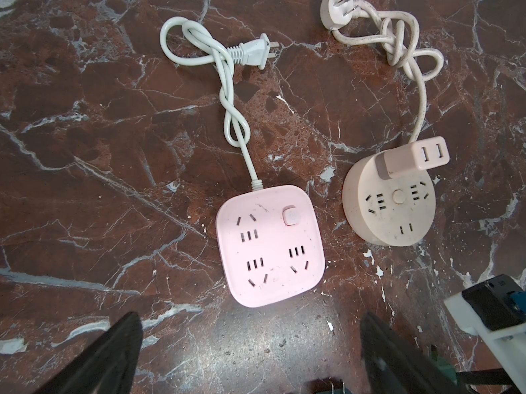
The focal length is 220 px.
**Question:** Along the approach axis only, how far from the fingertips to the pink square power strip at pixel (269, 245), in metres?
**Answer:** The pink square power strip at pixel (269, 245): 0.109 m.

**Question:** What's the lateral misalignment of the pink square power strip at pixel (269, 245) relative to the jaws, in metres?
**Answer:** Maybe 0.019 m to the right.

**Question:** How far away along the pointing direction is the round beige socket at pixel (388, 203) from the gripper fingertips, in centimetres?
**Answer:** Approximately 15.3 cm.

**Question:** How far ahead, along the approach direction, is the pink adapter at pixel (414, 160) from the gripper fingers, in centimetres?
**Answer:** 13.2 cm from the fingertips.

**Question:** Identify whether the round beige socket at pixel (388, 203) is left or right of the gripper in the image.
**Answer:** I'd say right.

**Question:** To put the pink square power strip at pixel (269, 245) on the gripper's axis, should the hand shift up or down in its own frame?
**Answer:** In the tool frame, pointing straight at the pink square power strip at pixel (269, 245) requires the gripper to move down.

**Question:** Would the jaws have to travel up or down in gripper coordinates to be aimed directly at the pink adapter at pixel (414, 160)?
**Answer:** In the tool frame, the vertical direction toward the pink adapter at pixel (414, 160) is up.

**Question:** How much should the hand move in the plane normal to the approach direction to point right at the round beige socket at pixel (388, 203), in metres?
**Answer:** The in-plane displacement from the gripper axis to the round beige socket at pixel (388, 203) amounts to 0.152 m to the right and 0.026 m down.

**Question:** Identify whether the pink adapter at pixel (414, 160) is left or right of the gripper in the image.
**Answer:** Right for the pink adapter at pixel (414, 160).

